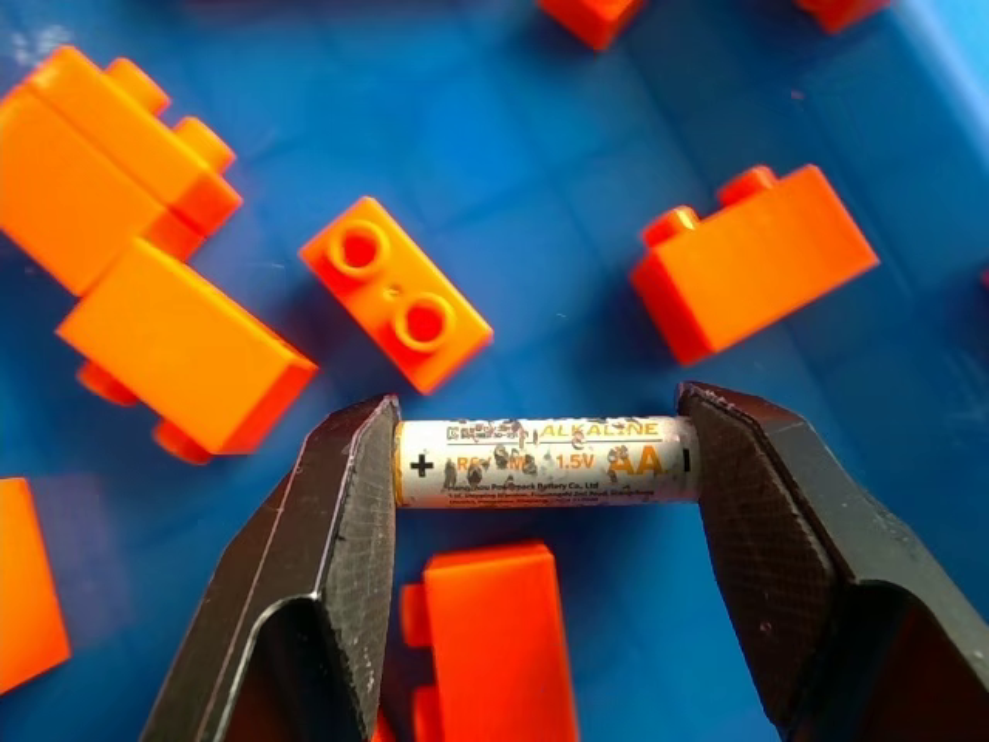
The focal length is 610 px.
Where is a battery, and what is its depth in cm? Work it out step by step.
Location: (541, 462)
Edges: (545, 419), (547, 506)
Apparent size = sqrt((547 - 545)^2 + (506 - 419)^2) = 87 px
True size ≈ 1.4 cm
Distance from the camera = focal length * true size / apparent size = 610 * 1.4 / 87 = 9.8 cm
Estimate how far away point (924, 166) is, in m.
0.108
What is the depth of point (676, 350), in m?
0.110
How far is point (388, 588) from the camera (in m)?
0.084
